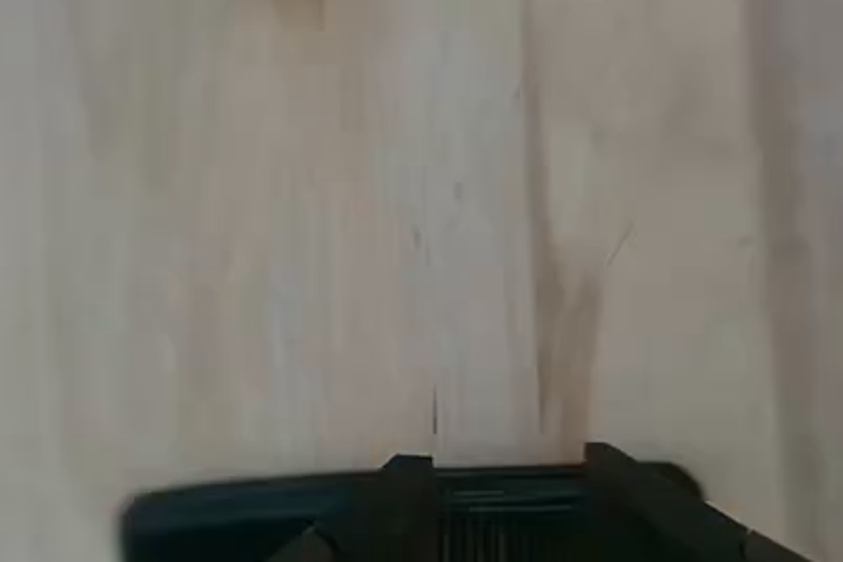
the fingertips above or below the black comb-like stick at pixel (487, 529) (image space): above
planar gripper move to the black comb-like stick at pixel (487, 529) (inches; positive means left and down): [0, 1]
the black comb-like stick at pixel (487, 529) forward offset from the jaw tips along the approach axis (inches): 1
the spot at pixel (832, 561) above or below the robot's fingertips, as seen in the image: below
